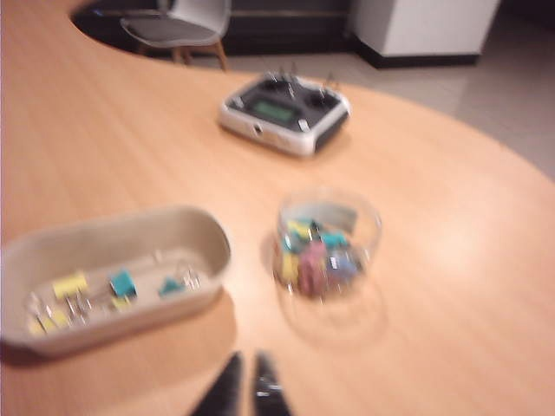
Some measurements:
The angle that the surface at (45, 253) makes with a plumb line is 17°.
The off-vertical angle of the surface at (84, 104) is 90°.
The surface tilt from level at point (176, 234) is 76°.
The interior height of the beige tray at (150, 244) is 4.7 centimetres.
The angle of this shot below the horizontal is 38°.
